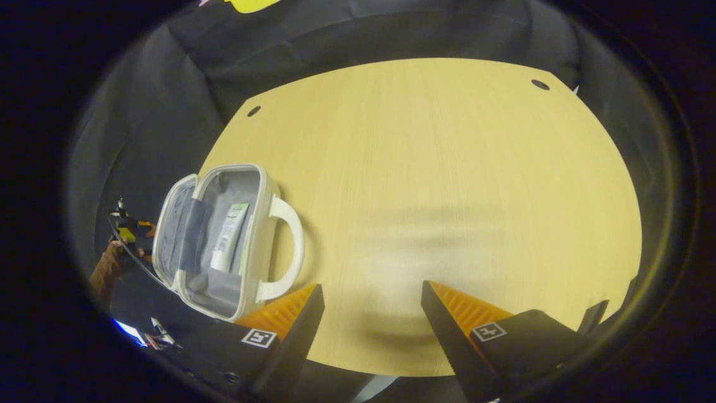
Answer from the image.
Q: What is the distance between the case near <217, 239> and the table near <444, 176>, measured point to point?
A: 40.8 centimeters.
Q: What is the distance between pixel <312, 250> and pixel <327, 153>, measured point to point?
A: 18.6 centimeters.
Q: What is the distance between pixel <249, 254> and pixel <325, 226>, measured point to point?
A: 11.7 centimeters.
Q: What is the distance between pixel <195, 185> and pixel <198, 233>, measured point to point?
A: 11.3 centimeters.
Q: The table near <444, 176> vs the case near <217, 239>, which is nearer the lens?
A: The table.
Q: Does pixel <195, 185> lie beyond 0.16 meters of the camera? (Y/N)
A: Y.
